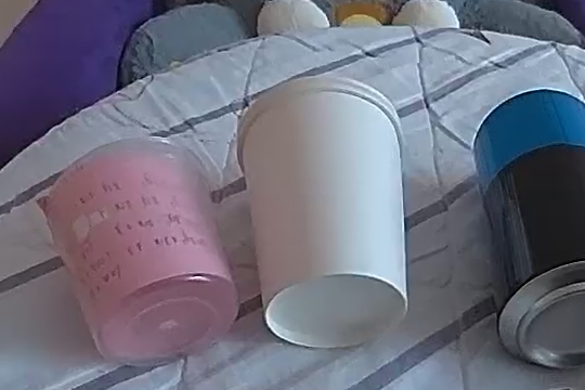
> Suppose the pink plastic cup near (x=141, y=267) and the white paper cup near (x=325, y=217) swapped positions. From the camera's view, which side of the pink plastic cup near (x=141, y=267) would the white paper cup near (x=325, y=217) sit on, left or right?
left
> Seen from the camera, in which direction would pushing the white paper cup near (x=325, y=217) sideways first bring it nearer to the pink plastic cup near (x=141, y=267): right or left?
left
